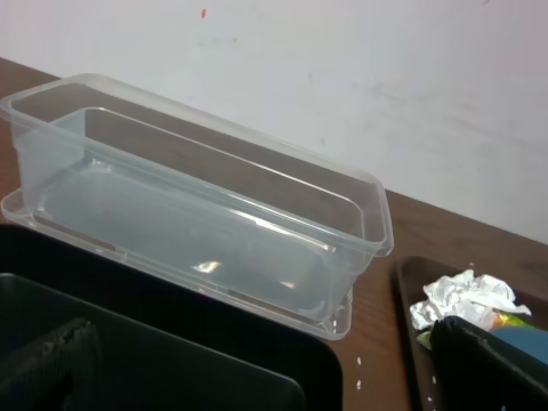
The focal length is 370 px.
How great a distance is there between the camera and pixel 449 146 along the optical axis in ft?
1.908

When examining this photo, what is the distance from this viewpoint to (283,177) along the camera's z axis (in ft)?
1.314

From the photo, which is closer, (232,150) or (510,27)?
(232,150)

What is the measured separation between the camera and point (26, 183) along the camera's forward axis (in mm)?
327

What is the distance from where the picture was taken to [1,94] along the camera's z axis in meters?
0.500

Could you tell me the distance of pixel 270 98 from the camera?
0.576 m

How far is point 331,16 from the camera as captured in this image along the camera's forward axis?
51.1cm

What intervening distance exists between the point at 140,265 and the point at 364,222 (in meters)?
0.207

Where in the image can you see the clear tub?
[204, 217]

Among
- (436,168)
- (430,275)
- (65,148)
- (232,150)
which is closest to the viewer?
(65,148)

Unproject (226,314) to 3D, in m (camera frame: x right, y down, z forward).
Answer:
(-0.034, 0.077, 0.262)

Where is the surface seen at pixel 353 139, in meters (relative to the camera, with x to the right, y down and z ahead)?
(0.126, -0.104, 0.593)

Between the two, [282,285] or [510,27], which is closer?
[282,285]

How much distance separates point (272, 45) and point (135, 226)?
13.84 inches

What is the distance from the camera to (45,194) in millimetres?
332

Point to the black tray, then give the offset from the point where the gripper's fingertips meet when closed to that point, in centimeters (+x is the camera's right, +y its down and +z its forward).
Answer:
[164,368], offset (-7.1, 7.8, 15.7)

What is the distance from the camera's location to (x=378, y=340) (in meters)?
0.337

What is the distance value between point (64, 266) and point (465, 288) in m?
0.377

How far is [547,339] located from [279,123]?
1.415 feet

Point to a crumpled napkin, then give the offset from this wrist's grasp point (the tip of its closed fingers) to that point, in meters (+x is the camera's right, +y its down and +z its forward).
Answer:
[462, 299], offset (0.193, 0.060, 0.279)
